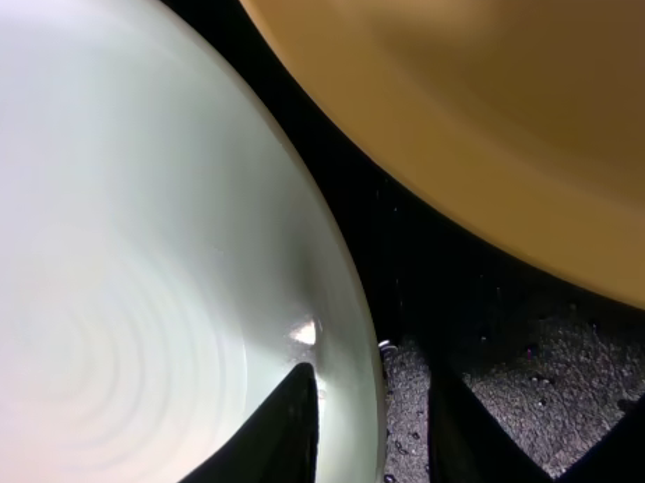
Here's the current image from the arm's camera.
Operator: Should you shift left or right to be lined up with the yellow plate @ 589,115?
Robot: Right, as far as I can tell.
